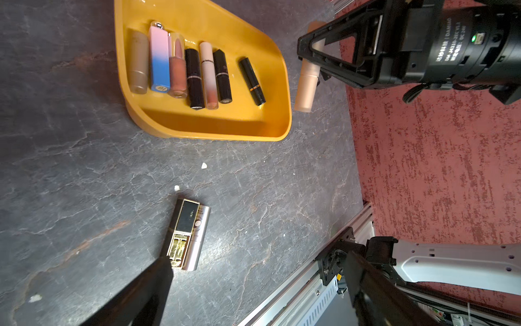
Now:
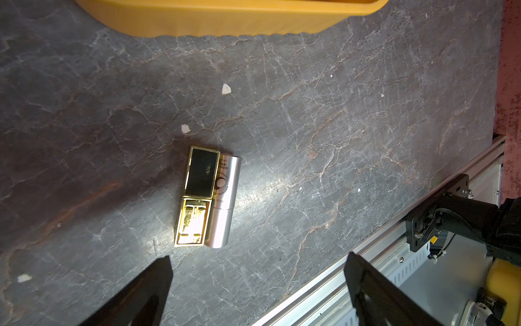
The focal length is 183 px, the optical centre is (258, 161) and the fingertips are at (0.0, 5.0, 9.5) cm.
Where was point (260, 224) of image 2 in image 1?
[218, 258]
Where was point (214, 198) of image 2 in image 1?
[192, 234]
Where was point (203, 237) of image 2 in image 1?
[182, 262]
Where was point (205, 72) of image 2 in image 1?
[193, 156]
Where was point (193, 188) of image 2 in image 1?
[180, 226]
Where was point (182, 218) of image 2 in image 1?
[171, 247]
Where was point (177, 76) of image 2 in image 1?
[177, 157]
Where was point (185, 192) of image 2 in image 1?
[175, 228]
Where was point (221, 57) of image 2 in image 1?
[203, 148]
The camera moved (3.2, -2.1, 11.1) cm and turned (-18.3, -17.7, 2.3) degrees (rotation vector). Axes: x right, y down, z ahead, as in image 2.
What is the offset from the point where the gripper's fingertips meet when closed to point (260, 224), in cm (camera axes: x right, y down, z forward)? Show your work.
Same point in image 1: (218, 258)
Lens distortion: small, but non-square pixels can throw off triangulation
Depth ≈ 19.8 cm
Right of the camera ≈ 0.3 cm
Down from the camera ≈ 6.3 cm
Offset = (right, down, depth) - fingertips = (0.3, 6.3, 19.8) - (0.0, 5.0, 9.5) = (0.3, 1.3, 10.3) cm
Would the fingertips close on that exact spot? no
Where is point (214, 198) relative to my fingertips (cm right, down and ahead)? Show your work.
Same point in image 1: (192, 234)
Lens distortion: small
Corrected for the turn = (192, 234) rotated by (18.3, 17.7, -2.3) degrees = (255, 171)
Parallax in x = 255 - 214 = 41 px
Pixels from centre = 255 - 258 = -3 px
Depth = (focal length * move right - pixels from centre * move ahead) / parallax = (183 * 3.2 - (-3) * 11.1) / 41 = (585.6 - (-33.3)) / 41 = 618.9 / 41 = 15.1 cm
Right of the camera ≈ -3.6 cm
Down from the camera ≈ 2.9 cm
Offset = (right, down, depth) - fingertips = (-3.6, 2.9, 15.1) - (0.0, 5.0, 9.5) = (-3.6, -2.1, 5.6) cm
Would the fingertips close on that exact spot? no
